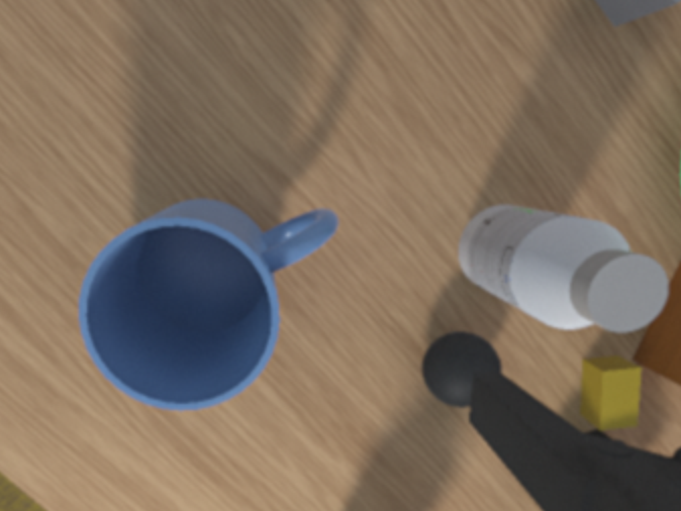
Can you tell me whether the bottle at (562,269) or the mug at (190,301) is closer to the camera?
The bottle

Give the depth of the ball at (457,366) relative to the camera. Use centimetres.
30.4 centimetres

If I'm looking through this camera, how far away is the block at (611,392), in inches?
13.4 inches

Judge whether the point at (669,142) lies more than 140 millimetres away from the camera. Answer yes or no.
Yes

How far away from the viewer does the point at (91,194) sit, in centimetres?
29.9 centimetres

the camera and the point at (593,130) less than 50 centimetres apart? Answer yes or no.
Yes

